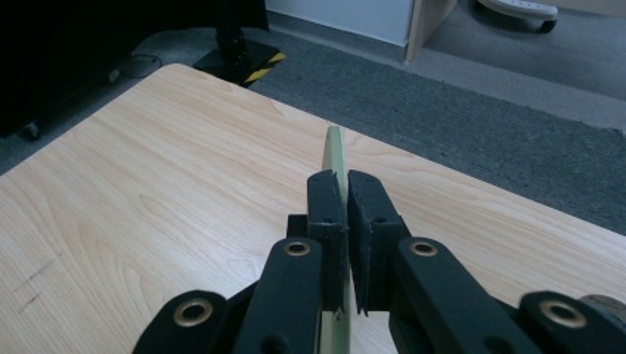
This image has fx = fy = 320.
Less than 2 feet between the lens and the point at column 576, row 220? True or false?
true
What's the as-the-crow-flies distance from the point at column 421, row 93 to the point at column 372, row 304? Round it.
Around 4 feet, point to point.
Estimate depth: the point at column 421, row 93. Round it.
Roughly 4 feet.
How far away does the point at column 572, row 73 sit from the point where this was shot? Round it.
Maybe 4 feet.
Is the point at column 516, row 70 nearer the camera than the point at column 136, row 50, or is it the reverse?
the point at column 516, row 70
What is the direct line distance between the point at column 76, row 142 and the point at column 136, row 50? Round it.
Straight line: 5 feet.
Which of the two, the point at column 76, row 142 or the point at column 372, row 304, is further from the camera?
The point at column 76, row 142 is deeper.
